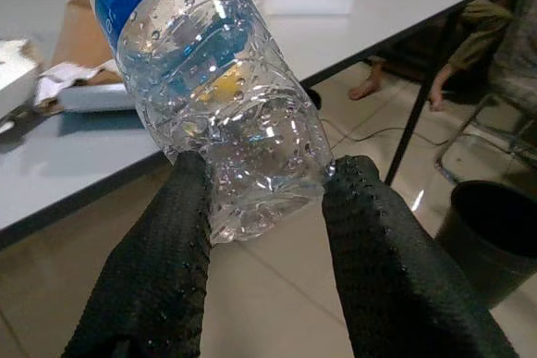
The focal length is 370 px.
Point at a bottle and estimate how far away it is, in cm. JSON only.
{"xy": [211, 84], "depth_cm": 10.7}
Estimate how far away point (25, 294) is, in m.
0.87
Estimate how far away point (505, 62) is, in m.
1.01
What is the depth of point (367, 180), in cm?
8.6
